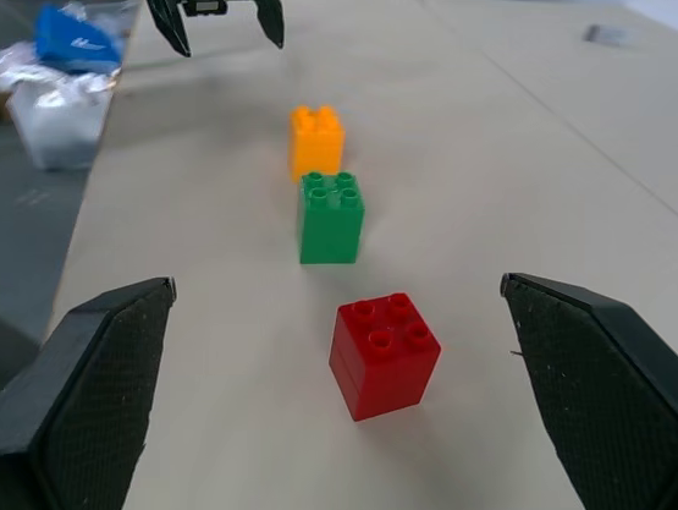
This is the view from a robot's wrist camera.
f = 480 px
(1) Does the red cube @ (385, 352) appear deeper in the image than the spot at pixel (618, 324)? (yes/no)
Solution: Yes
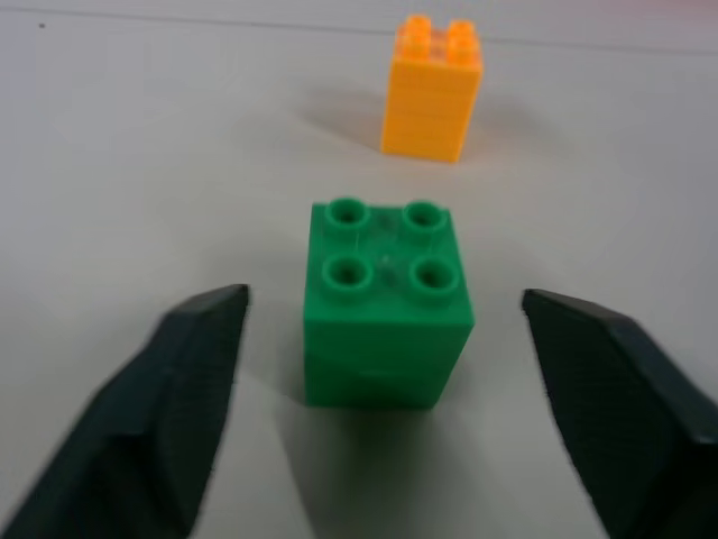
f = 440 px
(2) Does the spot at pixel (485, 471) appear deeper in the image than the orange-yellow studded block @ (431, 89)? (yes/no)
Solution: No
